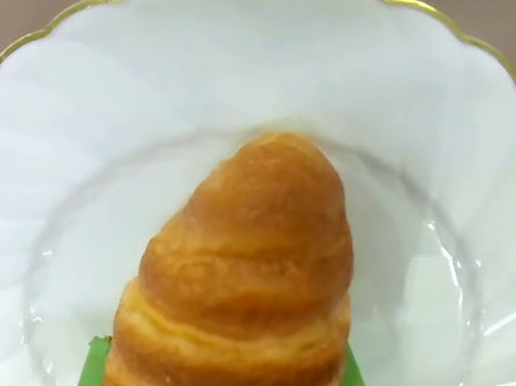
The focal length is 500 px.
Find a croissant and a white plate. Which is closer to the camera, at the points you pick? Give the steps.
Croissant: pixel (224, 372), depth ≈ 9.9 cm
White plate: pixel (62, 160), depth ≈ 12.5 cm
Depths: 9.9 < 12.5
Closer: croissant
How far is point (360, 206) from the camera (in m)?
0.122
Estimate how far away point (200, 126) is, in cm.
11.7
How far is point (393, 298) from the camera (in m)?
0.133
